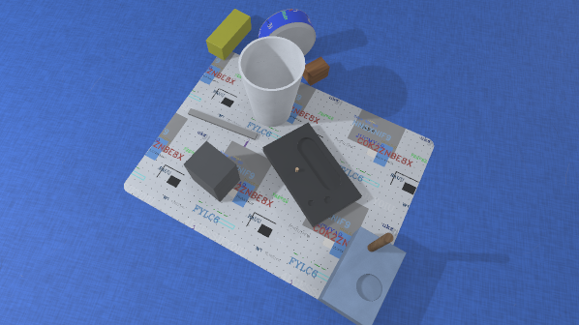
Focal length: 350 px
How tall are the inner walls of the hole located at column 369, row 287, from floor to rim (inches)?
about 0.2 inches
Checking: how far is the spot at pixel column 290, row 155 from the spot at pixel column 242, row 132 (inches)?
about 3.3 inches
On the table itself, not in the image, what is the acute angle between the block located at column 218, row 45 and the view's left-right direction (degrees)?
about 58 degrees
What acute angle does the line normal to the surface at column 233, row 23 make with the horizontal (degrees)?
about 90 degrees
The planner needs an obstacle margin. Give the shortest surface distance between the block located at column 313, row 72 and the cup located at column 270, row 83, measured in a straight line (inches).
about 1.7 inches
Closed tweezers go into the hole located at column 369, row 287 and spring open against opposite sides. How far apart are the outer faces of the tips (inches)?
about 1.2 inches
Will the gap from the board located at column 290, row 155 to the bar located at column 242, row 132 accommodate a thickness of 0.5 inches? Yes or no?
yes
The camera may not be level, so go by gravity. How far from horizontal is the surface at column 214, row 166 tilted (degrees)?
about 0 degrees
